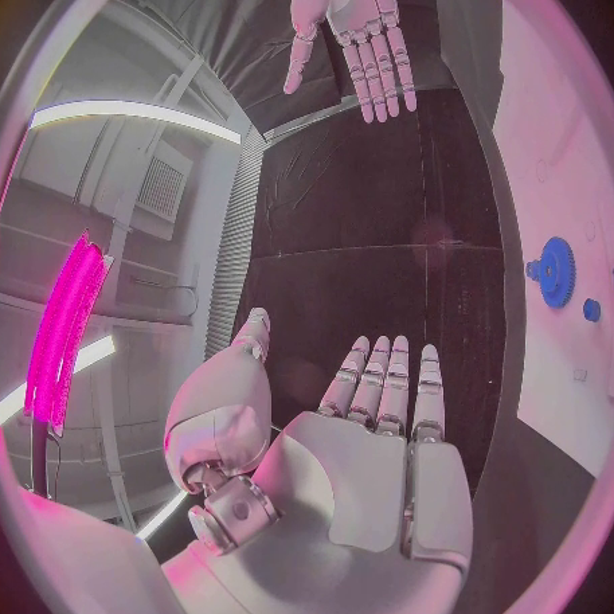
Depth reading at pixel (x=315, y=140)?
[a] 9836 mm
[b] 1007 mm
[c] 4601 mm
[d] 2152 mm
b
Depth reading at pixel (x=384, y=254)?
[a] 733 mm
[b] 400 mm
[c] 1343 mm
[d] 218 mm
a
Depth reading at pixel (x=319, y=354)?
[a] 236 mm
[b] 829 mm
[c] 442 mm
b
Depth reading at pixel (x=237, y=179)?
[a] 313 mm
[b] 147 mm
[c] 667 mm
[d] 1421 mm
d
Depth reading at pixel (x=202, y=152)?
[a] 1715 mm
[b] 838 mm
a
